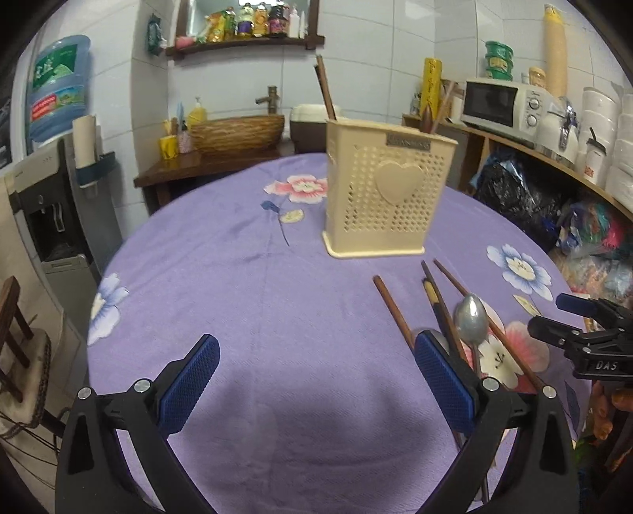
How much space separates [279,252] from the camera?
0.290 m

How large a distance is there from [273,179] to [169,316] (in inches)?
15.41

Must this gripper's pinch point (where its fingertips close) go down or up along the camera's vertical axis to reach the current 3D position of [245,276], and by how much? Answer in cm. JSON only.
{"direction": "up", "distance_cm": 2.3}

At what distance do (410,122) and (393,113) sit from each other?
11.8 centimetres

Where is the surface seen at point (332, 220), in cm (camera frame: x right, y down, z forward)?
(1.7, -5.0, 26.8)

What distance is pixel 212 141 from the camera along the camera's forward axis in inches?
27.81

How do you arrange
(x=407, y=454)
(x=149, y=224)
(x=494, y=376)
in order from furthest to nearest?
1. (x=149, y=224)
2. (x=494, y=376)
3. (x=407, y=454)

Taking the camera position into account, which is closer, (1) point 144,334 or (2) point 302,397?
(2) point 302,397

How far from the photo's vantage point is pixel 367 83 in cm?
101.1

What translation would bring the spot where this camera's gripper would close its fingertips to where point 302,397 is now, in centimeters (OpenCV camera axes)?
(-1.0, 5.8, 2.2)

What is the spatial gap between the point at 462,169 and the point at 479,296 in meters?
1.065

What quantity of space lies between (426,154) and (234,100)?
3.696ft

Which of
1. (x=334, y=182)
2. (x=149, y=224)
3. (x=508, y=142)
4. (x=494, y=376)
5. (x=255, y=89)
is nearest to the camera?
(x=494, y=376)

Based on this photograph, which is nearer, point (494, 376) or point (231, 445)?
point (231, 445)

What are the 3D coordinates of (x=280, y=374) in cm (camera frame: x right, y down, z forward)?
(-2.7, 8.1, 16.6)

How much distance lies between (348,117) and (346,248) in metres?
1.142

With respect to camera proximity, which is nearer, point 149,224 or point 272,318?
point 272,318

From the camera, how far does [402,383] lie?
0.161m

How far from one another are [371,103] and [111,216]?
1371mm

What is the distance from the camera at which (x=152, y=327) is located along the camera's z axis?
0.183 meters

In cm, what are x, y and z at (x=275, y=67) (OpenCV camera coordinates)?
(-20.6, -96.8, 87.8)

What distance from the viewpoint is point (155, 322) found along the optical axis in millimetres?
189

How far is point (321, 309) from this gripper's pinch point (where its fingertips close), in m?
0.090

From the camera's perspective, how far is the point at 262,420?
0.135 meters

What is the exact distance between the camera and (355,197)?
0.790 ft

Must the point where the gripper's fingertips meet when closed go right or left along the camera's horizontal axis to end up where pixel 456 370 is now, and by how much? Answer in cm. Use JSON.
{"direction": "right", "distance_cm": 5.1}

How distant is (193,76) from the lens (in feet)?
2.611
